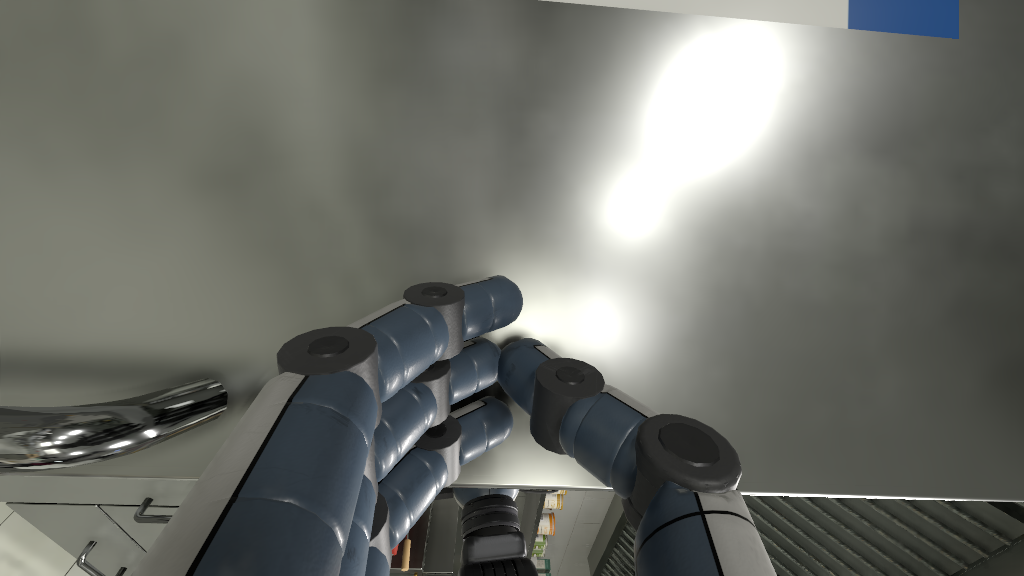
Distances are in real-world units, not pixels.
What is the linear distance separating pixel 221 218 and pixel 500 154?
0.349 ft

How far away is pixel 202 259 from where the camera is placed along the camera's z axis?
14.5 cm

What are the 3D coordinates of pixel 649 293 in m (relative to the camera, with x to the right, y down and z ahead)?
(0.054, 0.002, 0.154)

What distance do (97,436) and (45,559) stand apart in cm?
173.4

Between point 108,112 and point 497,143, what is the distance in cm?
14.3

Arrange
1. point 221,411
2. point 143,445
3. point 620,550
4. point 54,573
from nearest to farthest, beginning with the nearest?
1. point 143,445
2. point 221,411
3. point 54,573
4. point 620,550

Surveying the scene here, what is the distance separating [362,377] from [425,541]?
191.5cm

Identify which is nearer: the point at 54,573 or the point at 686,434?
the point at 686,434

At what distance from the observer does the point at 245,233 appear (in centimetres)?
14.6

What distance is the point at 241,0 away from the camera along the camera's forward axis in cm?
14.9

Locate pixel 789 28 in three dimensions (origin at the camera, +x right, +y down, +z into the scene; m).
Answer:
(0.113, -0.106, 0.161)

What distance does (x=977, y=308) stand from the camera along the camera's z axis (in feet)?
0.529

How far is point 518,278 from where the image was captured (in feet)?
0.496

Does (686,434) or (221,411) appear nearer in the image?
(686,434)

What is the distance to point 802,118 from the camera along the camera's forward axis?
16.0 cm

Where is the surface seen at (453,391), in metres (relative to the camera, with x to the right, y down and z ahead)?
(-0.017, 0.030, 0.115)

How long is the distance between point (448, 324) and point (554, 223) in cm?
7.0

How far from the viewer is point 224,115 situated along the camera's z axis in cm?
14.7

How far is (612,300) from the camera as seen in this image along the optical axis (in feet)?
0.501

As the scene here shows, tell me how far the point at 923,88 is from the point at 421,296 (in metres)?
0.220

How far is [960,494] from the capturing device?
158 millimetres

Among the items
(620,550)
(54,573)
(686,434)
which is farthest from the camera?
(620,550)

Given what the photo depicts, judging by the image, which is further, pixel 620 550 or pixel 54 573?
pixel 620 550
